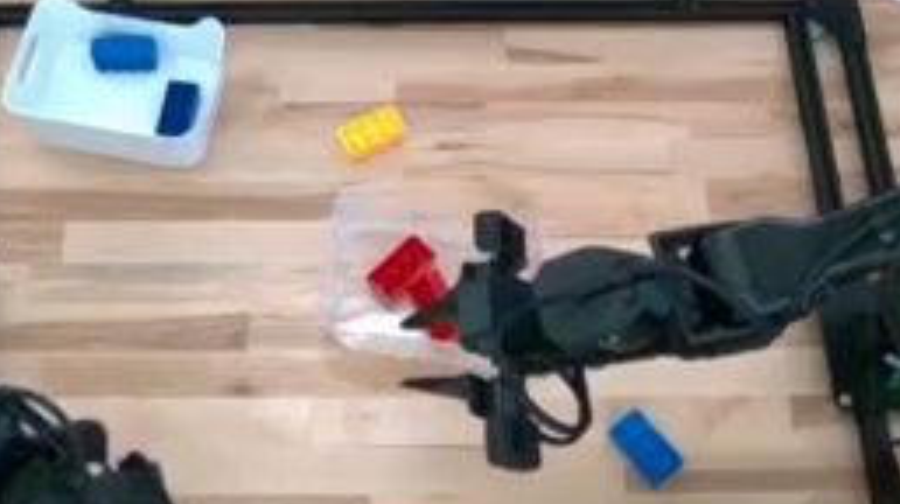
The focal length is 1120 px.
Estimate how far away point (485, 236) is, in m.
0.804
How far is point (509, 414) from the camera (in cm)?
75.2
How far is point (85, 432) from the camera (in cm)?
90.0
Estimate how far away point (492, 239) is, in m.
0.800
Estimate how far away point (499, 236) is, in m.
0.802
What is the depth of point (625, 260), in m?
0.671
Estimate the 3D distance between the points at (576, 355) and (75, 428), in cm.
41.6
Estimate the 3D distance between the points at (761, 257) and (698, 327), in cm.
6.0
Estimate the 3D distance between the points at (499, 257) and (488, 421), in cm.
12.2
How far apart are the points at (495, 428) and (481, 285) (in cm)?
10.0
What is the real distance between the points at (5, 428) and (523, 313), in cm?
34.4
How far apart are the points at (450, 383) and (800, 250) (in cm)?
25.6
